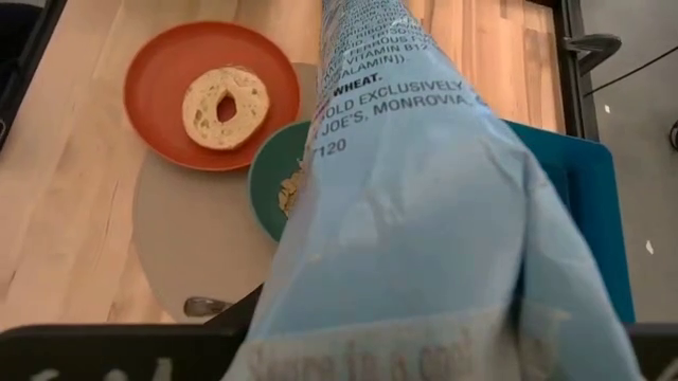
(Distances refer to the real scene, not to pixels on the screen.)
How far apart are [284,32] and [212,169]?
23.8cm

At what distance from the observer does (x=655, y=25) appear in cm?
214.5

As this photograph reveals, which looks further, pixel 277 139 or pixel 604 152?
pixel 604 152

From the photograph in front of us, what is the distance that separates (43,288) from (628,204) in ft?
7.276

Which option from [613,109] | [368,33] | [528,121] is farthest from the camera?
[613,109]

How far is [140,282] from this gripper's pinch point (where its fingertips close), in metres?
0.338

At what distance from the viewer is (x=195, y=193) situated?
39.5 centimetres

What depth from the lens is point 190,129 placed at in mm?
390

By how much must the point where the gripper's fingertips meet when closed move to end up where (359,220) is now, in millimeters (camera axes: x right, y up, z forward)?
(-7, 14, -51)

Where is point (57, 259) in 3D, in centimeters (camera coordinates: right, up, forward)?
(-28.3, -6.8, 34.7)

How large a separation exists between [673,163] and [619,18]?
3.116 feet

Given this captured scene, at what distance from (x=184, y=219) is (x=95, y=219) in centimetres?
9.0

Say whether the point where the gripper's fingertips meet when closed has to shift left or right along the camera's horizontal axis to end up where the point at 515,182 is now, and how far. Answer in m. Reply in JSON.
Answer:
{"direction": "right", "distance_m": 0.021}

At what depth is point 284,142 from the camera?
0.372 meters

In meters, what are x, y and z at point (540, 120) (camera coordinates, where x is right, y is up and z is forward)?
(0.326, 0.116, 0.542)

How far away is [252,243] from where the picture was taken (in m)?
0.393

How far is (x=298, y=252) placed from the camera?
59mm

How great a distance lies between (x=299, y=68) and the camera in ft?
1.542

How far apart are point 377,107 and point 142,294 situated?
1.224ft

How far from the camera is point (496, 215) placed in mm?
58

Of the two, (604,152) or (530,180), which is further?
(604,152)

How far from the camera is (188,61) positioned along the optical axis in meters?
0.422

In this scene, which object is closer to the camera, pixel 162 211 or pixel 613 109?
pixel 162 211

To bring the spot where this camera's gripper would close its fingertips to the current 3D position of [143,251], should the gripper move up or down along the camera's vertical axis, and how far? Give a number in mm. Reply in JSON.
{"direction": "down", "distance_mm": 44}

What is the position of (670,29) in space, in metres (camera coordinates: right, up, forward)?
(2.116, 1.040, 2.165)

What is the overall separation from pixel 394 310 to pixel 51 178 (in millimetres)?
446

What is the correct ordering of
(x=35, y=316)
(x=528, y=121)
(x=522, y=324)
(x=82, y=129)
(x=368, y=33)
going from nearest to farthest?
(x=522, y=324)
(x=368, y=33)
(x=35, y=316)
(x=82, y=129)
(x=528, y=121)
